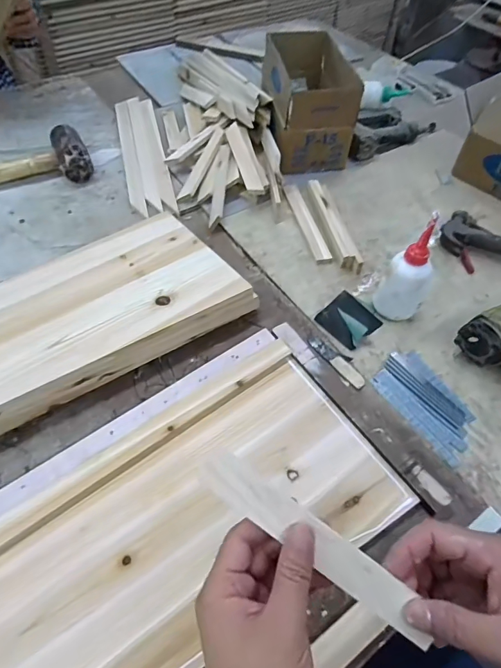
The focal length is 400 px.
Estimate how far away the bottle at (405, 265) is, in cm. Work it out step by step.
Endpoints: (437, 213), (383, 317)
True span ≈ 15.8 cm
Span in the image = √((437 − 383)² + (317 − 213)²) = 117 px
Depth = focal length × true span ÷ span in the image = 400 × 15.8 ÷ 117 = 54.0 cm
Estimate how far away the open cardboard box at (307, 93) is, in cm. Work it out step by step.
Endpoints: (312, 31), (312, 173)
True span ≈ 28.7 cm
Span in the image = 173 − 31 = 142 px
Depth = focal length × true span ÷ span in the image = 400 × 28.7 ÷ 142 = 80.8 cm
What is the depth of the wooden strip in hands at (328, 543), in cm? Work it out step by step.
Endpoints: (203, 465), (432, 639)
True span ≈ 20.4 cm
Span in the image = √((432 − 203)² + (639 − 465)²) = 288 px
Depth = focal length × true span ÷ span in the image = 400 × 20.4 ÷ 288 = 28.3 cm
